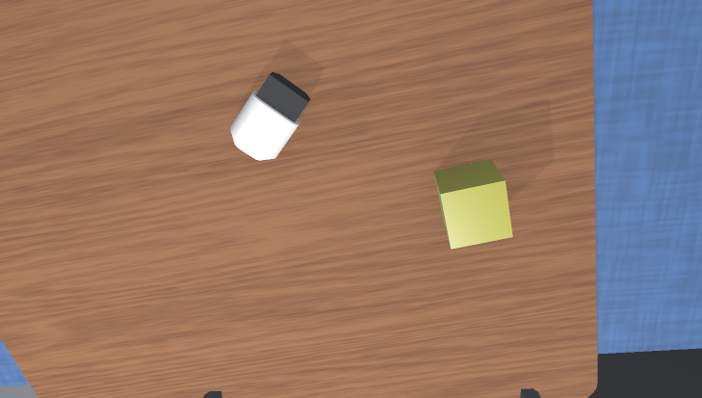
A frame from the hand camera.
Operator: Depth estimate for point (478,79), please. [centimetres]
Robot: The distance from the camera to point (478,79) is 25.4 centimetres.
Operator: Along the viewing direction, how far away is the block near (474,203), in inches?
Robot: Relative to the camera, the block near (474,203) sits at a depth of 9.7 inches.
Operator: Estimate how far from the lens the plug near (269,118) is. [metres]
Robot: The plug near (269,118) has a depth from the camera of 0.252 metres.
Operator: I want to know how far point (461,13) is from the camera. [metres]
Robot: Point (461,13) appears at a camera distance of 0.241 metres.
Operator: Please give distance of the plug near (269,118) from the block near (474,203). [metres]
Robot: The 3D distance between the plug near (269,118) and the block near (474,203) comes to 0.115 metres.
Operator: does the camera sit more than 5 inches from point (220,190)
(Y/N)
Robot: Y
